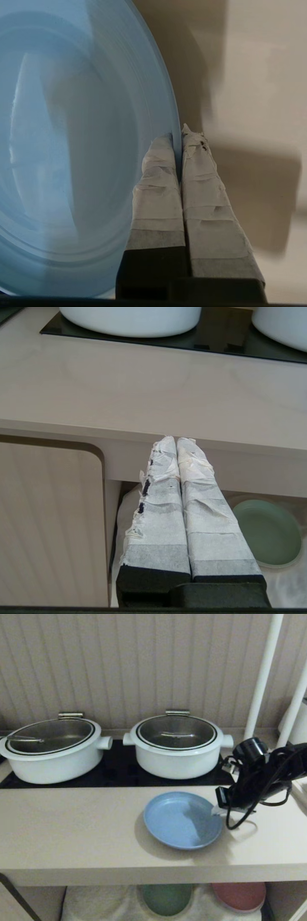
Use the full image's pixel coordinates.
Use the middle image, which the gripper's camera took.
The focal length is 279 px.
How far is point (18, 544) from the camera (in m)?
0.542
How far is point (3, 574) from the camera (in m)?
0.643
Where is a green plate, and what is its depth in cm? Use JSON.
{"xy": [267, 532], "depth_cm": 77.6}
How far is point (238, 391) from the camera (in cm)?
45.4
